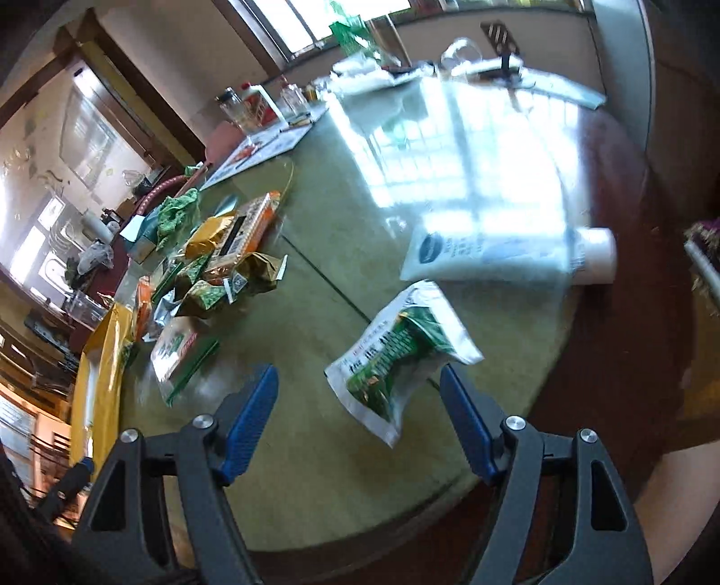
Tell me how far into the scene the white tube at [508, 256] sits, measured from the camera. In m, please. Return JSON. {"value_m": 0.158}
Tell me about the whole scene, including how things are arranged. A rounded table with a shiny top fills most of the view, with light from a window reflecting on it. A small packet lies in front of the gripper, a tube with a cap is to its right, and a pile of wrapped items is to the left. More clutter sits at the far end of the table near the window.
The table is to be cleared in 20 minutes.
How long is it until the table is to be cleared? It is to be cleared in 20 minutes.
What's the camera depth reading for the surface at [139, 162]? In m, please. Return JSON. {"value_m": 1.225}
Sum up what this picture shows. A two-fingered gripper is held over a table scattered with small packets and other household items.
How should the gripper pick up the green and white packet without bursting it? Gently, by one edge
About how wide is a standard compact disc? A standard compact disc is about 12 centimetres across.
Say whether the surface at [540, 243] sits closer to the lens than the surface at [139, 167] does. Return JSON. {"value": true}
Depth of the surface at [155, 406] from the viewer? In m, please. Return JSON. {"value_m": 0.267}
